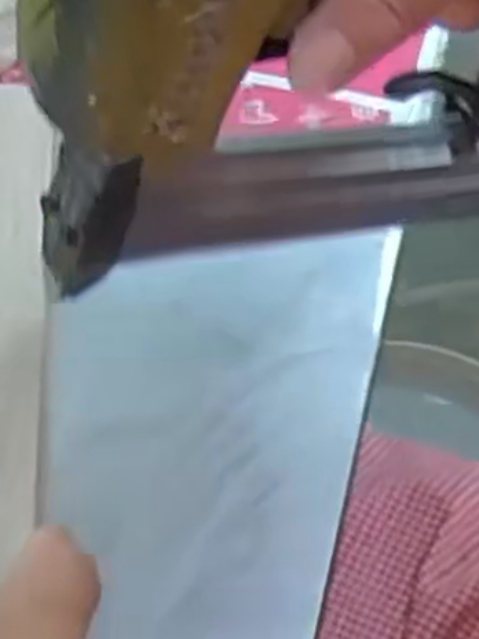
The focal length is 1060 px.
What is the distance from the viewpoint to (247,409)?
0.423 meters

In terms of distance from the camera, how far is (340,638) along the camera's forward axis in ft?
1.577

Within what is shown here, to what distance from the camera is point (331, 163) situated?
33.2 centimetres

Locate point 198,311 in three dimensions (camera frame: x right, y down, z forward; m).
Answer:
(-0.017, -0.003, 0.430)

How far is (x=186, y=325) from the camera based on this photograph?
425mm

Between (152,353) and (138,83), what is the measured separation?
0.185 metres

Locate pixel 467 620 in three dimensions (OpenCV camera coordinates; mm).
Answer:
(93, 122, 454)

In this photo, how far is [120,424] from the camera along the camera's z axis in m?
0.394

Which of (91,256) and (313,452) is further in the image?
(313,452)

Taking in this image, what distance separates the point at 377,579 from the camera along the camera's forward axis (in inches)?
18.98

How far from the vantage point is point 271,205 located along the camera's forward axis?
32.6cm

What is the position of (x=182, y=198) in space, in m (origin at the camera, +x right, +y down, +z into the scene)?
(-0.017, -0.035, 0.305)

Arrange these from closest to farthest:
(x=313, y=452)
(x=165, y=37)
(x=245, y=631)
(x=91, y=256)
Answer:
(x=165, y=37)
(x=91, y=256)
(x=245, y=631)
(x=313, y=452)

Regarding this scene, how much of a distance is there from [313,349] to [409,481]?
10.0 cm

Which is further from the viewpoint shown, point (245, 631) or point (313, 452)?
point (313, 452)

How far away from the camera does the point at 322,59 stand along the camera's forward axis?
0.875 ft

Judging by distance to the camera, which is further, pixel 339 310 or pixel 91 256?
pixel 339 310

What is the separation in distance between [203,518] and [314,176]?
0.135m

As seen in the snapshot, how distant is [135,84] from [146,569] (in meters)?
0.190

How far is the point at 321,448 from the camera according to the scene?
0.425m

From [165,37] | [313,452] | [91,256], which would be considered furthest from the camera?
[313,452]

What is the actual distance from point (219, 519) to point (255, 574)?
23 mm

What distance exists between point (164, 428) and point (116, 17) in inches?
8.20
